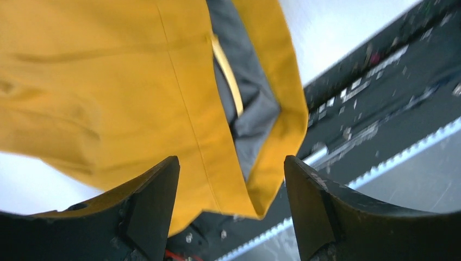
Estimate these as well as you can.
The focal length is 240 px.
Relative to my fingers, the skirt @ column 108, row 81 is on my left.
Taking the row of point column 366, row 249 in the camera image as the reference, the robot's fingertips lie above it.
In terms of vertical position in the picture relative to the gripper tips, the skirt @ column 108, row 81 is further up.
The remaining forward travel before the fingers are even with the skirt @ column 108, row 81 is 0.081 m.
